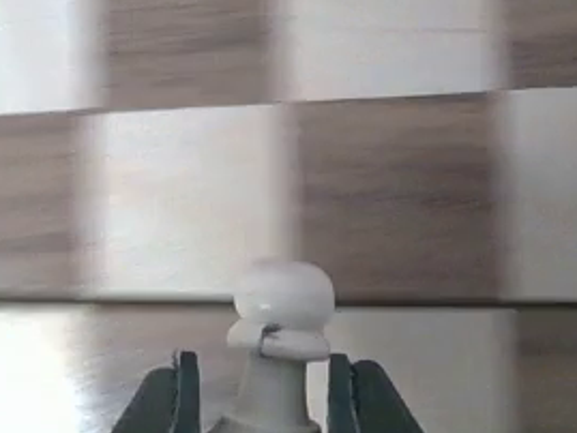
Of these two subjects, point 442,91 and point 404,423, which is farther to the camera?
point 442,91

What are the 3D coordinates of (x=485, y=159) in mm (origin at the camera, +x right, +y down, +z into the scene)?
(27, -8, 117)

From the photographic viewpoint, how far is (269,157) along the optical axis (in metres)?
0.123

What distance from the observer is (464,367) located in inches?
4.65

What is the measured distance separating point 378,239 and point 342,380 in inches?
1.43

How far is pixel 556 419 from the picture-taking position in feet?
0.381

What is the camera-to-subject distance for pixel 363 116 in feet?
0.393

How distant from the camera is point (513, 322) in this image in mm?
117

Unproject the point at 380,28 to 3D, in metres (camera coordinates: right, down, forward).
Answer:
(0.013, -0.027, 0.119)

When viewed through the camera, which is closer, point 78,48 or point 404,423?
point 404,423

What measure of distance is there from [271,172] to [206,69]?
0.018 metres

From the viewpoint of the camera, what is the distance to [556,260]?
115mm

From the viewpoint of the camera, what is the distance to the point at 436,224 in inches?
4.65

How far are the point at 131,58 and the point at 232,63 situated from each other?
0.016 m

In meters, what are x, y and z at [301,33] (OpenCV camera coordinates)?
(0.002, -0.027, 0.121)

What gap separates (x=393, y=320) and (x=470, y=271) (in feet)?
0.041

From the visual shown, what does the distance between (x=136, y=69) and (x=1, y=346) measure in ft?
0.158

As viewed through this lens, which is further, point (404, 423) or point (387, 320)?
point (387, 320)

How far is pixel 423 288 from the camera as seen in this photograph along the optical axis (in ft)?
0.390

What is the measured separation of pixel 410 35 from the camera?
0.118 meters

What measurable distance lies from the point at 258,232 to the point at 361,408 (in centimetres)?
4.7
